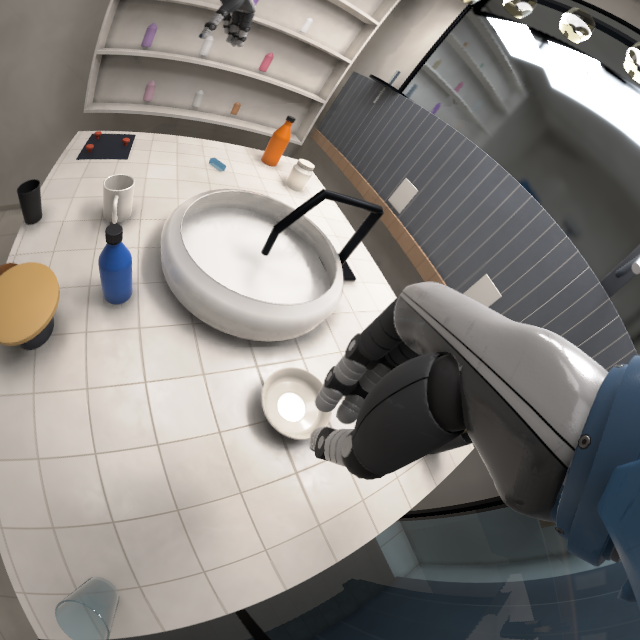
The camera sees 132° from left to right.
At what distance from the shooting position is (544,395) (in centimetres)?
5.7

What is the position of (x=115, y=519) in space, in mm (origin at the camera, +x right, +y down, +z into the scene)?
(-274, 267, 229)

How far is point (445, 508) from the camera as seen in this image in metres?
0.82

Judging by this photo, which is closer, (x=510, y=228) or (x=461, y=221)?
(x=510, y=228)

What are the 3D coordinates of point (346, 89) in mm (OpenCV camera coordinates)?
(163, -1415, 1281)

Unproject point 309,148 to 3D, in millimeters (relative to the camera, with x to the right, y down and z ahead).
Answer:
(-78, -1270, 1779)

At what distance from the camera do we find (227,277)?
0.55m

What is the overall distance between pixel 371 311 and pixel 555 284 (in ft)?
2.04

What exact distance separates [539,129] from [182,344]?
1319mm

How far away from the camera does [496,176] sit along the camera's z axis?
0.76 meters

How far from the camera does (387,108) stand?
3.560ft

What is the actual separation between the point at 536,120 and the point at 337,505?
4.455 ft

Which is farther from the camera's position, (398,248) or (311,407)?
(398,248)

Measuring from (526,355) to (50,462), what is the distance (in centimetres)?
49.8

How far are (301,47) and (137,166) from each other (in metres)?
1.28

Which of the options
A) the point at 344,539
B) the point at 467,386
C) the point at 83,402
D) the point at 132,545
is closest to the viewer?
the point at 467,386

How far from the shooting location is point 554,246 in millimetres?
640

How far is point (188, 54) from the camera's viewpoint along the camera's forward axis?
2.827ft

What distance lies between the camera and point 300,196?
3.085ft

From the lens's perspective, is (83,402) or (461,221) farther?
(461,221)

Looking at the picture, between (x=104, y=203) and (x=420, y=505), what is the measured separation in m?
1.80

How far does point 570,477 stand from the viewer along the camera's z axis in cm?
4.1

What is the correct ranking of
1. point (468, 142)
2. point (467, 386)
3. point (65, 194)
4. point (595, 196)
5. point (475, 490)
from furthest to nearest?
point (475, 490)
point (468, 142)
point (595, 196)
point (65, 194)
point (467, 386)
